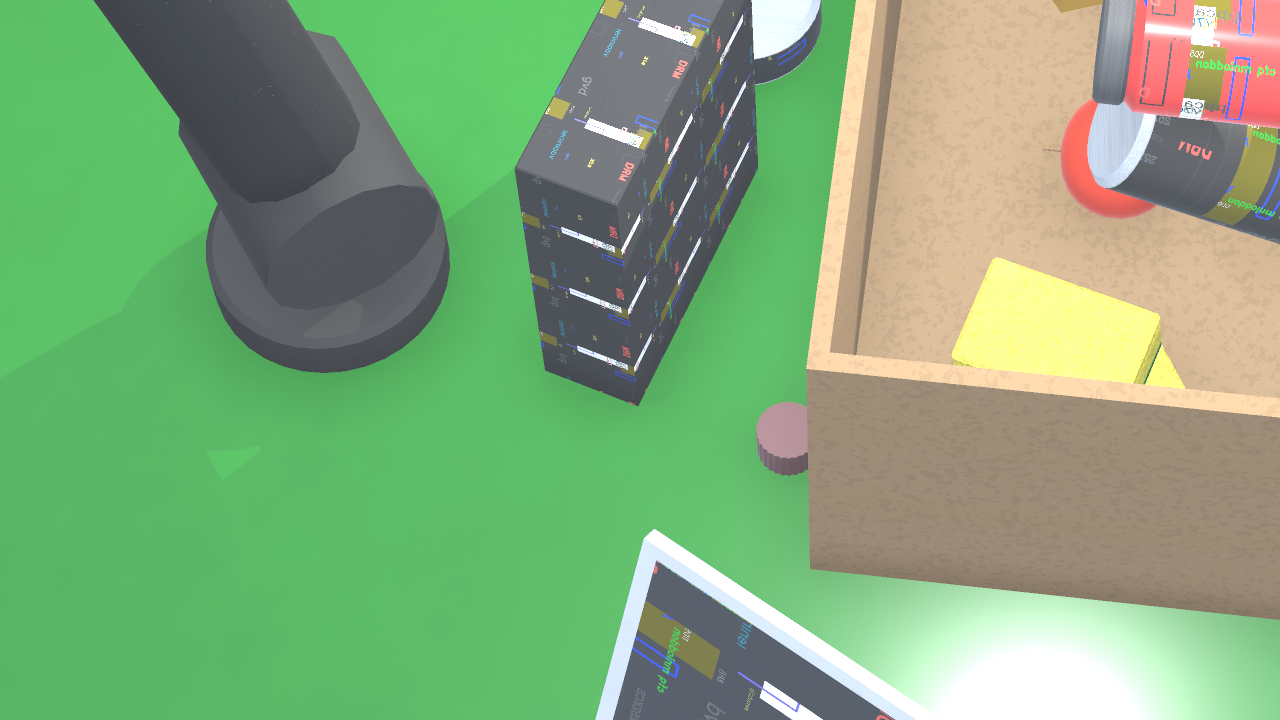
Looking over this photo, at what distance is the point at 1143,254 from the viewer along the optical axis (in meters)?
1.99

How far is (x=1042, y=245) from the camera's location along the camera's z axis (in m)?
1.99

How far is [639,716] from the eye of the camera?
1.78 m

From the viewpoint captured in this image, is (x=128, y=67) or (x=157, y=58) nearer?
(x=157, y=58)

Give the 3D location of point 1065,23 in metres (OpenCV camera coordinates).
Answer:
(0.230, -0.182, 2.055)

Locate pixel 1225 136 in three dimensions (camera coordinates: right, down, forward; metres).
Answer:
(0.291, -0.111, 1.887)

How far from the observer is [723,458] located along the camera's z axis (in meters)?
1.95

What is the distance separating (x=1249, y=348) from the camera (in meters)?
1.96

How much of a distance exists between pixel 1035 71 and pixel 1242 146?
0.596 ft

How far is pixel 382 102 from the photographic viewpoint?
80.93 inches

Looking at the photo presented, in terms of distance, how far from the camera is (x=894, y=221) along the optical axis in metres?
2.00

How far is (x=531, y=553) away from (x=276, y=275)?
0.636 feet

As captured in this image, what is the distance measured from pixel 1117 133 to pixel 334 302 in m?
0.40

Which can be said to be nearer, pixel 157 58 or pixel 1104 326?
pixel 157 58

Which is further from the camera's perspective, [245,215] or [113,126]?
[113,126]

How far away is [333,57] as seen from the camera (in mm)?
1910

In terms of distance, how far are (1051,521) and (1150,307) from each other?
0.19 meters

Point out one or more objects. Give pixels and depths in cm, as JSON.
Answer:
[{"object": "sponge", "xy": [1055, 329], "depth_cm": 189.0}]
